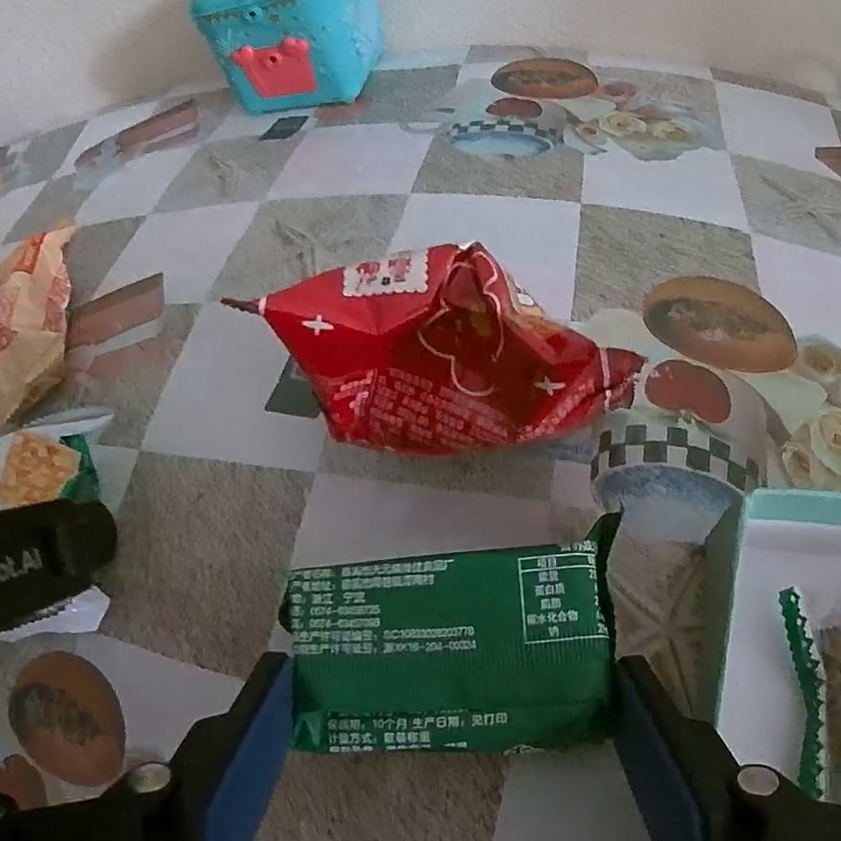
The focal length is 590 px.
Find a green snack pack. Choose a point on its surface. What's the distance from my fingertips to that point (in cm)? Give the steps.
Where the fingertips would meet: pixel (451, 670), depth: about 12.9 cm
Green snack pack: pixel (486, 651), depth: about 11.5 cm
Ahead = object depth - fingertip depth = 11.5 - 12.9 = -1.4 cm
Right of the fingertips: about 0.7 cm
Down from the fingertips: about -0.8 cm
Distance = sqrt(ahead^2 + right^2 + down^2) = sqrt((-1.4)^2 + 0.7^2 + (-0.8)^2) = 1.8 cm
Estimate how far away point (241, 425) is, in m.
0.176
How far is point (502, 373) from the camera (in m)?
0.110
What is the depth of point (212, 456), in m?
0.173
